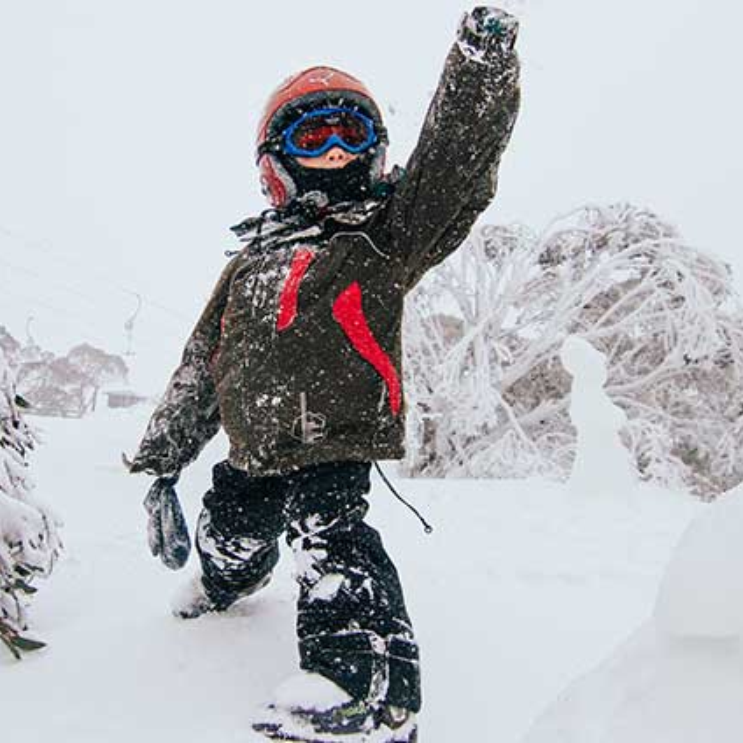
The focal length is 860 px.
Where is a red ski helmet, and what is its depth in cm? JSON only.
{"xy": [300, 104], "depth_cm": 144.7}
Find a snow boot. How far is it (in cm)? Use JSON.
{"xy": [207, 603], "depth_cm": 151.4}
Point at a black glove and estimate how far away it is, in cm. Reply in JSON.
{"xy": [167, 524], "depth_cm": 156.9}
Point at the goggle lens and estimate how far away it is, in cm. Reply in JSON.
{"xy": [330, 132], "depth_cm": 143.6}
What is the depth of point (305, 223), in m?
1.47
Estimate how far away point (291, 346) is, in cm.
135.9
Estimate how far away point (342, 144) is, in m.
1.43
